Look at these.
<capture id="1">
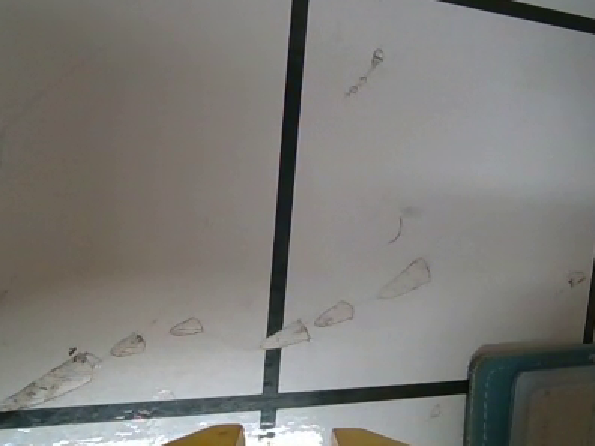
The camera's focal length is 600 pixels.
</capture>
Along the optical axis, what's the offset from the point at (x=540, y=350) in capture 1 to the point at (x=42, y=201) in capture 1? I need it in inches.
-2.1 in
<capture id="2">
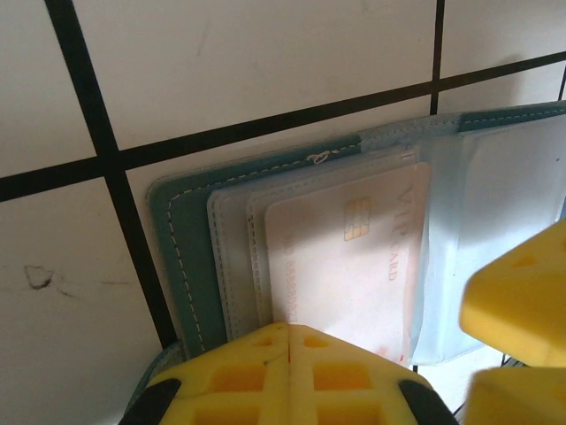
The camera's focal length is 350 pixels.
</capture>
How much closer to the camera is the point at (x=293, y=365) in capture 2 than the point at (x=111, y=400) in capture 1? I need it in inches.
2.3 in
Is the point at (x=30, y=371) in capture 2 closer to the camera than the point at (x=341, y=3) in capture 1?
yes
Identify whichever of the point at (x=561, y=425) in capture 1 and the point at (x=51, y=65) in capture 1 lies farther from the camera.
the point at (x=561, y=425) in capture 1
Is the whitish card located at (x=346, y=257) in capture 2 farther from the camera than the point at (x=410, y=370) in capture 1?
no
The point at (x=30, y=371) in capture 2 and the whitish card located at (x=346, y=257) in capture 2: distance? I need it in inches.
3.0 in
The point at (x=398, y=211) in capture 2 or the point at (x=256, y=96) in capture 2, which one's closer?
the point at (x=256, y=96) in capture 2
